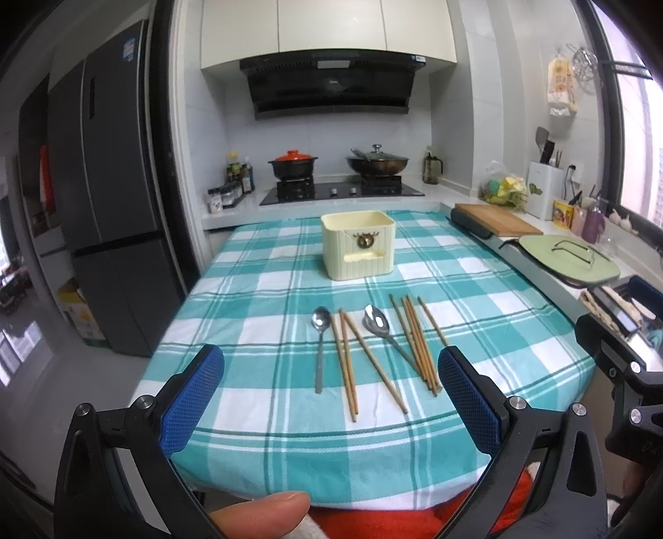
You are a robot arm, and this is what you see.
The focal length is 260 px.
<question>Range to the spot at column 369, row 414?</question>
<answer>11.3in</answer>
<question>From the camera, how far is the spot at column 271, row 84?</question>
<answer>39.9in</answer>
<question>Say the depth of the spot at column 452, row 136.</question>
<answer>43.6in</answer>
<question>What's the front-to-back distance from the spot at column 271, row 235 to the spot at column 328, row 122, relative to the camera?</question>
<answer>16.8in</answer>
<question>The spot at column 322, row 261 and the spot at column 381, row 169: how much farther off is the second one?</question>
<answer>17.0in</answer>
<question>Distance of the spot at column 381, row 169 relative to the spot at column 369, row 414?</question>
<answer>42.1in</answer>
